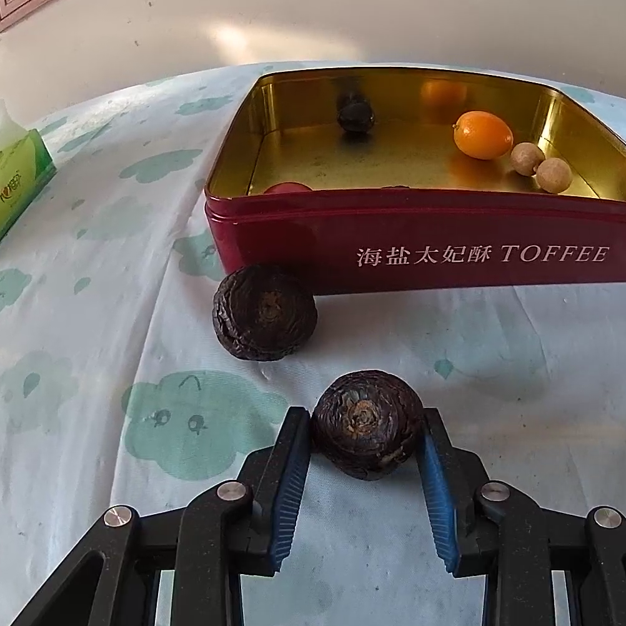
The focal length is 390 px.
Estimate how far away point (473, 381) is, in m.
0.14
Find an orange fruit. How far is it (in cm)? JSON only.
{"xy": [482, 135], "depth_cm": 22.5}
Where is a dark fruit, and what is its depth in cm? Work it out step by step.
Pixel: (367, 420)
Endpoints: (333, 463), (403, 382)
Size in pixels = sqrt((403 - 333)**2 + (463 - 382)**2) = 107 px
True size ~ 3.2 cm
Depth = focal length * true size / size in pixels = 390 * 3.2 / 107 = 11.7 cm
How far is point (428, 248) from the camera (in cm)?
15.0
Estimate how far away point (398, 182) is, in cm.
22.2
